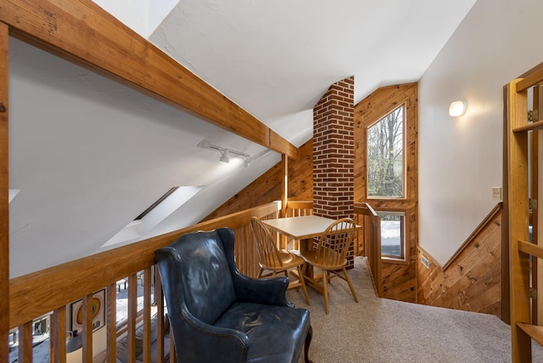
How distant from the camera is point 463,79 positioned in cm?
303

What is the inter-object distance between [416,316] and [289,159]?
371 cm

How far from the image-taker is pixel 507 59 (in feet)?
7.38

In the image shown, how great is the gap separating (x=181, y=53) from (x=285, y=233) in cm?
173

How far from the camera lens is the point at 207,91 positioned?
167 centimetres

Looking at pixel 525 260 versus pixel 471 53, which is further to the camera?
pixel 471 53

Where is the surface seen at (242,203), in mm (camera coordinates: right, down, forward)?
(-705, 531, 5512)

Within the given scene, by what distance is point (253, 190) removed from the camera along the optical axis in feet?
18.0

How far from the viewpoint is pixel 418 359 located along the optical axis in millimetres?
1666

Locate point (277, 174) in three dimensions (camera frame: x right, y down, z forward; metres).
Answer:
(0.15, -0.16, 5.46)

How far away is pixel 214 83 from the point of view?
173 centimetres

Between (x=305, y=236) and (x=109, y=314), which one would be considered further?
(x=305, y=236)

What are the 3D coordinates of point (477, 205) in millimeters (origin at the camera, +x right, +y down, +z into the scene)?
(2418, 279, 2691)

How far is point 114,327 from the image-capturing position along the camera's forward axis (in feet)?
3.70

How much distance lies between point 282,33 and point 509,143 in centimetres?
157

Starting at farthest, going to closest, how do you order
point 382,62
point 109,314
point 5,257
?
point 382,62, point 109,314, point 5,257

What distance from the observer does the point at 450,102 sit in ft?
11.0

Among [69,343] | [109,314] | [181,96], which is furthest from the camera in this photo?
[69,343]

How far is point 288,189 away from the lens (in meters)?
5.34

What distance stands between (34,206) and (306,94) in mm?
2804

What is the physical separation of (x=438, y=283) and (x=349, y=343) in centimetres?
240

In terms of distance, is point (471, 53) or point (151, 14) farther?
point (471, 53)

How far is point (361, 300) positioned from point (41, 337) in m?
4.08
